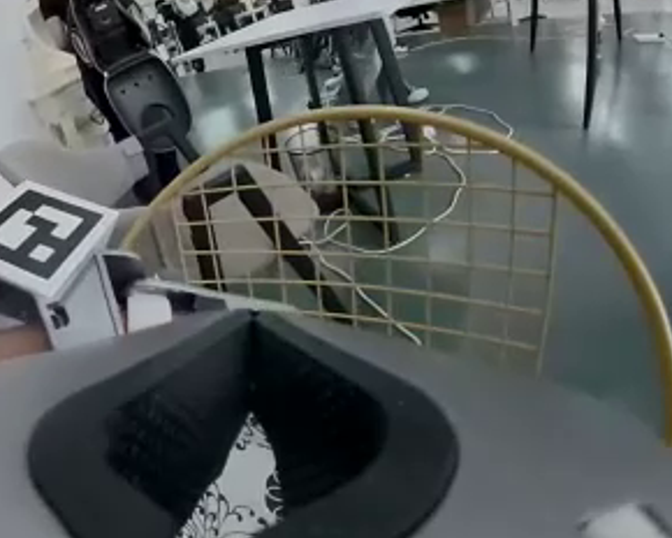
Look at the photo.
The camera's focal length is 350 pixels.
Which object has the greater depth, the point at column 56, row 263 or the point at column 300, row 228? point at column 300, row 228
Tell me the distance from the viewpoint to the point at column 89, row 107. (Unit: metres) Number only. 1.69
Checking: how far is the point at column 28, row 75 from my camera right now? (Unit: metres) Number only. 1.49
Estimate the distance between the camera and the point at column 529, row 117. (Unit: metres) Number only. 1.53
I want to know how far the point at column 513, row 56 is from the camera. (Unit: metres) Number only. 2.08
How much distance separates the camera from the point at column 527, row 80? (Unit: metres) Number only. 1.81
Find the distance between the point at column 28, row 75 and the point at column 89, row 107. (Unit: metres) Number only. 0.54
